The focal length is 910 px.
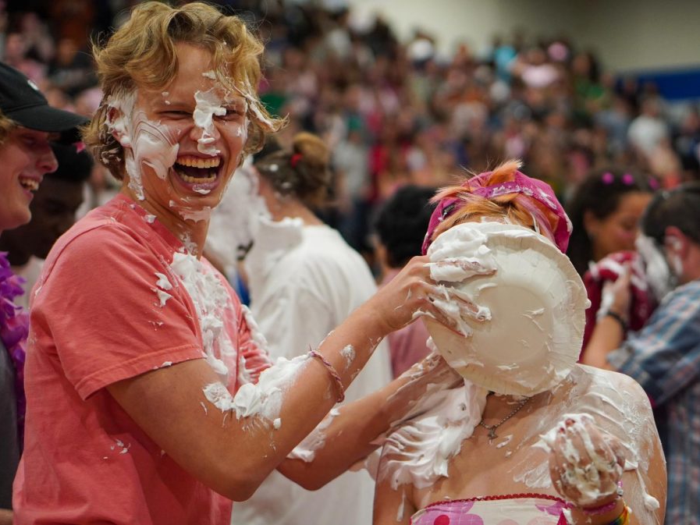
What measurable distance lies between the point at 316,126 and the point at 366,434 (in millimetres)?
7630

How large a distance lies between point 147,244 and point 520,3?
15.0m

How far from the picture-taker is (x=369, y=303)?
1.79 m

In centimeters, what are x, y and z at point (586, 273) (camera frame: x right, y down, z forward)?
(94, 4, 364)

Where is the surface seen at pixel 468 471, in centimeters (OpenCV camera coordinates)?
(25, 44, 191)

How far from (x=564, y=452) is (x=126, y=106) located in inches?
43.2

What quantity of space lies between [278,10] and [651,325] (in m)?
9.09

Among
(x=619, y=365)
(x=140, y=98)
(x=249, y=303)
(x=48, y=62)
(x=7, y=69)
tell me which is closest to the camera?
(x=140, y=98)

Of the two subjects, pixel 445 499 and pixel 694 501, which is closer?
pixel 445 499

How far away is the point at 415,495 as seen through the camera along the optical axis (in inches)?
77.1

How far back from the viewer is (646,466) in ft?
6.01

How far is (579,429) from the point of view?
1.51 meters

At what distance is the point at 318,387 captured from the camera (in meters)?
1.71

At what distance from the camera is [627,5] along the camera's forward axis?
52.7ft

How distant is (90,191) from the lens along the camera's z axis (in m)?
3.94

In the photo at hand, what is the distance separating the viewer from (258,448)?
1663 millimetres

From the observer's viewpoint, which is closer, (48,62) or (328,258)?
(328,258)

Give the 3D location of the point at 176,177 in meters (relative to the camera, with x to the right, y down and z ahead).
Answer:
(-0.35, -0.17, 1.86)

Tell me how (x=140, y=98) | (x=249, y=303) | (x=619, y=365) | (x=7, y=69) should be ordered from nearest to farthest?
1. (x=140, y=98)
2. (x=7, y=69)
3. (x=619, y=365)
4. (x=249, y=303)

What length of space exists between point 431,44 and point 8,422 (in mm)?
12147

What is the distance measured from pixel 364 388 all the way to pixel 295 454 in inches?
43.3

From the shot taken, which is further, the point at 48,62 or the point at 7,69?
the point at 48,62

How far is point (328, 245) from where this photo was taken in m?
3.33
